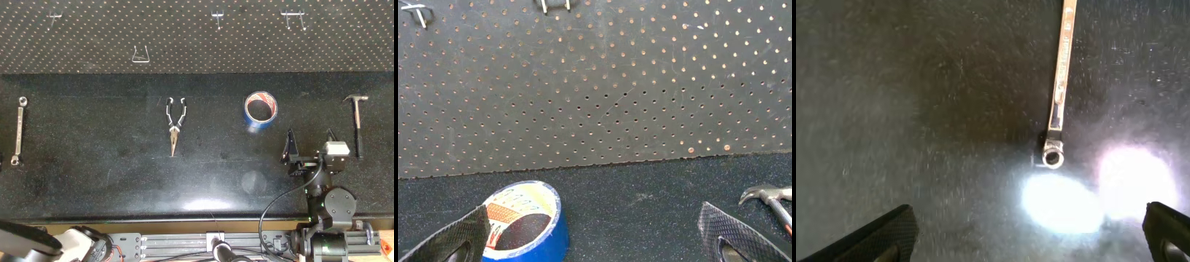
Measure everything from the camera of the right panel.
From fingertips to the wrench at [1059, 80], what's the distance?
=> 0.149 m
